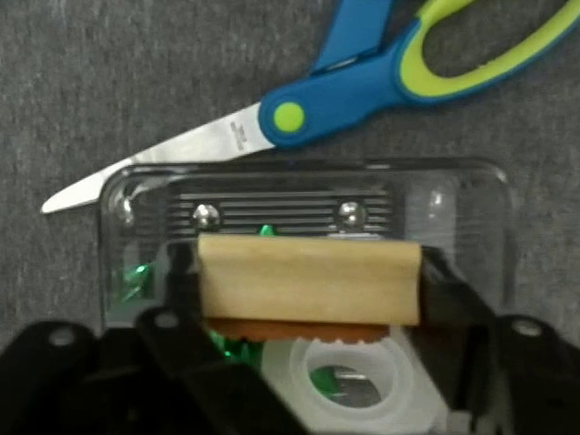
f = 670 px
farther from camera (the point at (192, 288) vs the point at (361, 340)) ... point at (361, 340)
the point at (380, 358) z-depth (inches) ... 8.2
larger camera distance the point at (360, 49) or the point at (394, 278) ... point at (360, 49)
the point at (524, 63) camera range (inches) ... 9.1
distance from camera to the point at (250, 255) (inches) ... 6.4
